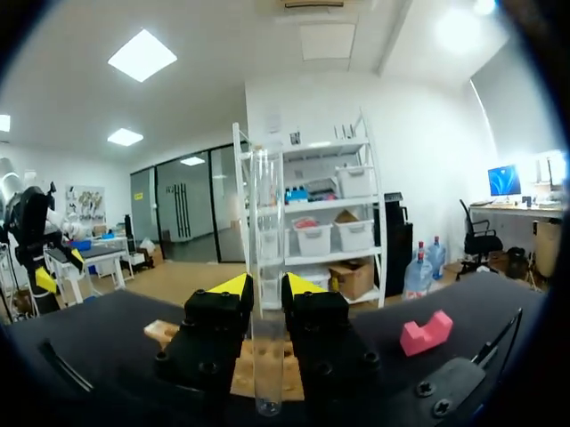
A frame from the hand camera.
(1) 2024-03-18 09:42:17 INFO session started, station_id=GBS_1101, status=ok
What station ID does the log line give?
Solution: The station ID is GBS_1101.
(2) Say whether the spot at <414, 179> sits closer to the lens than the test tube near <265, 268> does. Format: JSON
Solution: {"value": false}
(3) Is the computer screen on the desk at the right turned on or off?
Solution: Turned on
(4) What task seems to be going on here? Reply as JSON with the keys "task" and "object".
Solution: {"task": "handling a tube above a wooden rack with holes", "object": "clear test tube"}
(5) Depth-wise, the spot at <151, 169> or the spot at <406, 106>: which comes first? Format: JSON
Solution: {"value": "spot at <406, 106>"}
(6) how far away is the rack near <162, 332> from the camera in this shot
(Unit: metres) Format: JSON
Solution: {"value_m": 0.18}
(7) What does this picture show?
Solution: A gripper with black and yellow fingers holds a clear tube upright over a dark table with a wooden holder and a pink block, in a bright room with white shelves behind.
